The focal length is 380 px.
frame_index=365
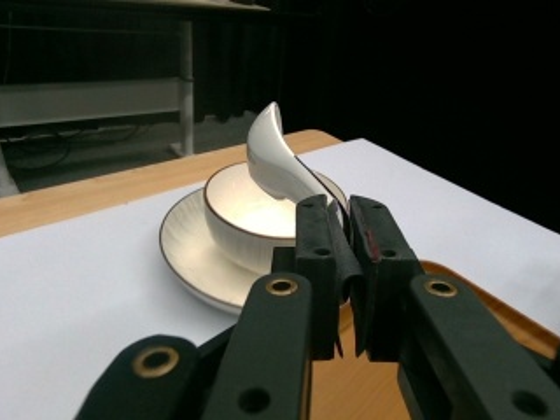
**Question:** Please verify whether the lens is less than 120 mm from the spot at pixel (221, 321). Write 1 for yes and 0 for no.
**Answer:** 0

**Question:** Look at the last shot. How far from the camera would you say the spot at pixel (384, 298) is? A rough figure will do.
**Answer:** 76 mm

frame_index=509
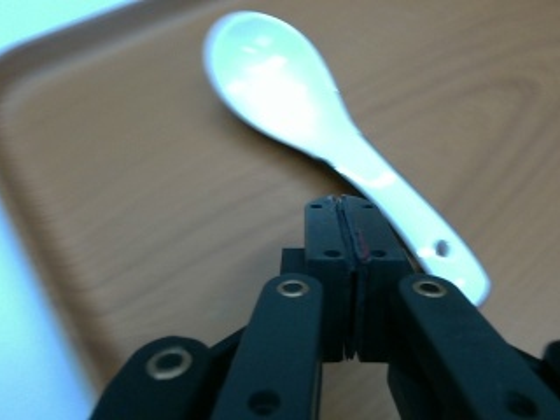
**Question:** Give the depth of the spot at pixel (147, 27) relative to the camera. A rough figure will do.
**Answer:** 198 mm

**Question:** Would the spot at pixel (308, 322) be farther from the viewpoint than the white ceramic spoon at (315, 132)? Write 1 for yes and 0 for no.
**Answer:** 0

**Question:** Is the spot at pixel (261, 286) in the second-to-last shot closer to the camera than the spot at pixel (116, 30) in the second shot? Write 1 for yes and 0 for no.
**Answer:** 1

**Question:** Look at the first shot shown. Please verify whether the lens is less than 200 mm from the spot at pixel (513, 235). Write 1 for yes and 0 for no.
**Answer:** 0

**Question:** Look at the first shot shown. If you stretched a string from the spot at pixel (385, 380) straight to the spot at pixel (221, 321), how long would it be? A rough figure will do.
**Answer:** 118 mm

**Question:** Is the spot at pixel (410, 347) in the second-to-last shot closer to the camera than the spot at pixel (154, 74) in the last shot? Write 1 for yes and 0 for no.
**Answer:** 1

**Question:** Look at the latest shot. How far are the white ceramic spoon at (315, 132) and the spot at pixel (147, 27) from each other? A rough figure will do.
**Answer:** 107 mm

